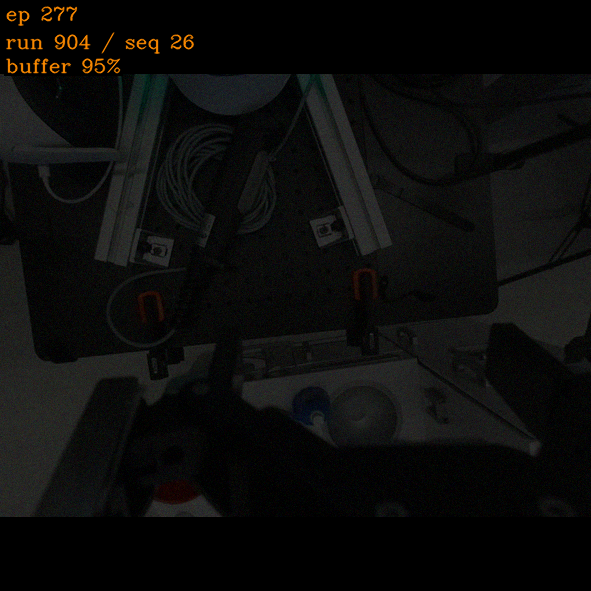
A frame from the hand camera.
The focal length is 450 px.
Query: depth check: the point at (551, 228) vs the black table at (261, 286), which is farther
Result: point at (551, 228)
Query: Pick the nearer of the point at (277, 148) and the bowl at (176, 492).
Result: point at (277, 148)
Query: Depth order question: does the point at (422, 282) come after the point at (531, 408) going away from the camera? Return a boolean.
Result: True
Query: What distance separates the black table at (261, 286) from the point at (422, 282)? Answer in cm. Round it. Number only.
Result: 21
